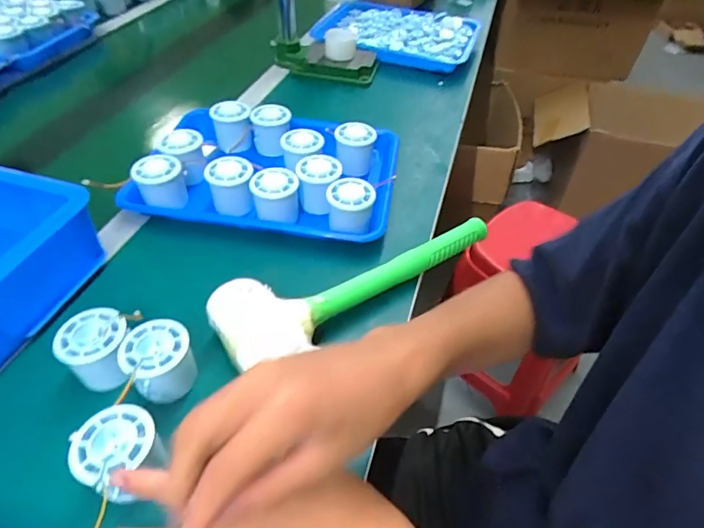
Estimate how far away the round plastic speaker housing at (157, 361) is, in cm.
39.9
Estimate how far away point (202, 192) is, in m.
0.583
